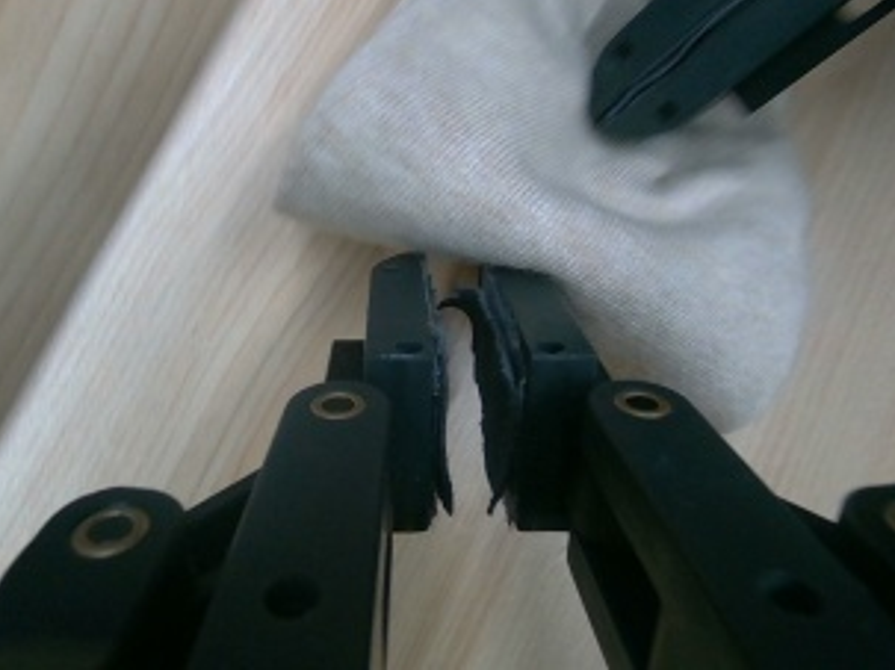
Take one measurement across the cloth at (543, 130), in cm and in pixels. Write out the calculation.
Real size ≈ 6.8 cm
Endpoints: (368, 43), (804, 261)
Size in pixels = sqrt((804 - 368)^2 + (261 - 43)^2) = 487 px
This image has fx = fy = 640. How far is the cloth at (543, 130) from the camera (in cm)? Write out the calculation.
Distance from the camera = focal length * real size / size in pixels = 640 * 6.8 / 487 = 8.9 cm
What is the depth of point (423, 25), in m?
0.092
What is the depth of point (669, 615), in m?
0.058
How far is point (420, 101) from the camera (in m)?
0.090
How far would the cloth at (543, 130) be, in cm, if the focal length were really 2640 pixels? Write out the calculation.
Distance from the camera = focal length * real size / size in pixels = 2640 * 6.8 / 487 = 36.9 cm
